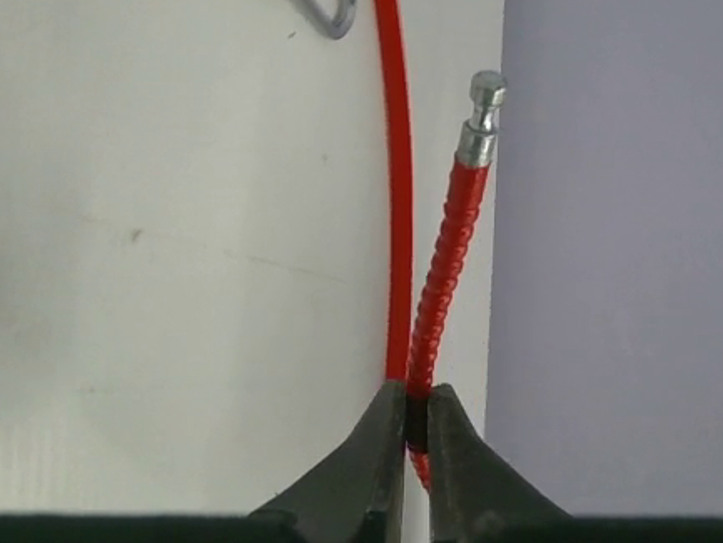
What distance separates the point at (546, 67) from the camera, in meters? That's 0.694 meters.
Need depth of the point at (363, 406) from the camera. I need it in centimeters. Around 33.8 centimeters.
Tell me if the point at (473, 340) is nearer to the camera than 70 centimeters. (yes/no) yes
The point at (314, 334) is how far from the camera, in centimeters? Close to 29.7 centimeters.
